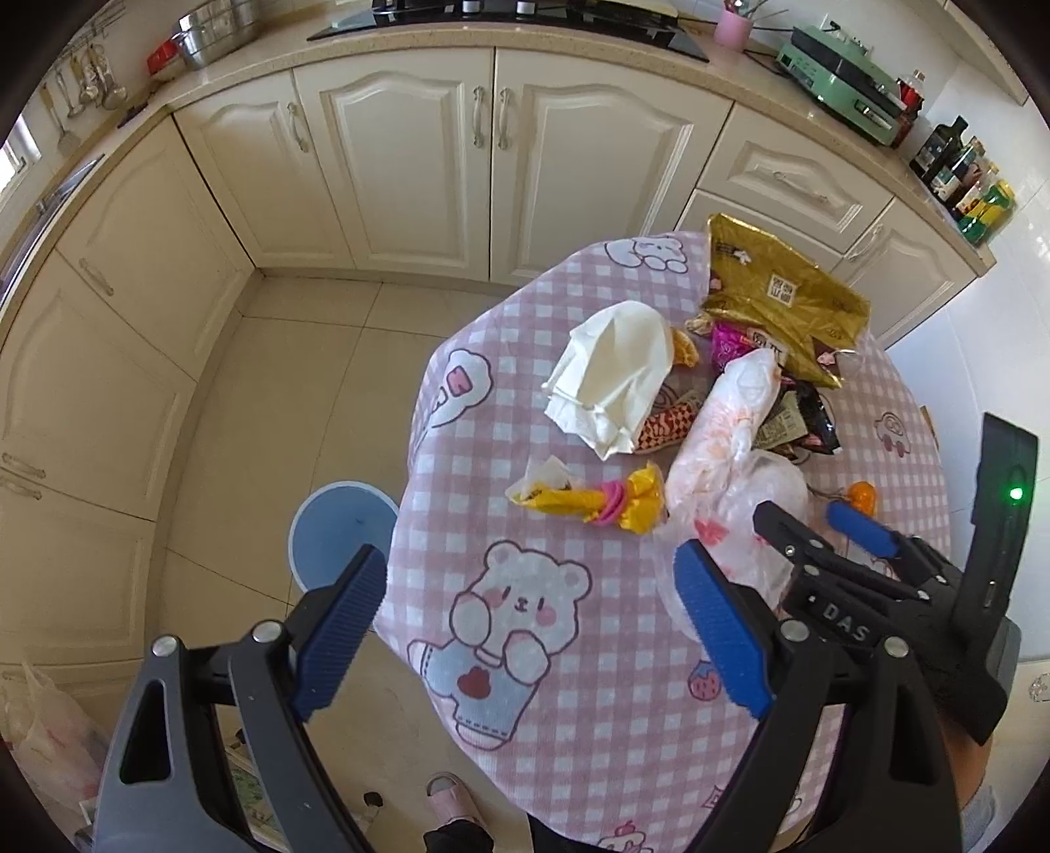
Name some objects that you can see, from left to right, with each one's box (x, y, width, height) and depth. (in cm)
blue bucket: [288, 481, 110, 111]; 76.6 cm
yellow plastic wrapper: [507, 457, 157, 77]; 21.9 cm
white plastic bag: [654, 349, 154, 290]; 20.7 cm
yellow plastic wrapper: [702, 214, 168, 174]; 23.3 cm
purple snack package: [711, 321, 46, 52]; 26.9 cm
black snack package: [791, 379, 50, 76]; 26.3 cm

